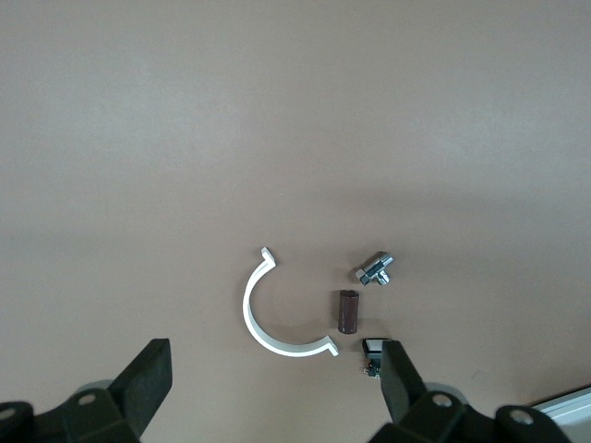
### For the log: distance between the white clip at (294, 350) and the point at (456, 219)? (Unit: centimeters)
32.0

### Need depth of the white clip at (294, 350) from the camera. (Unit: centimeters)
55.6

### Work out how far the point at (480, 147) is from the point at (500, 293). (Unit: centimeters)
23.4

### what depth is the point at (456, 219) at
(Unit: centimeters)
53.9

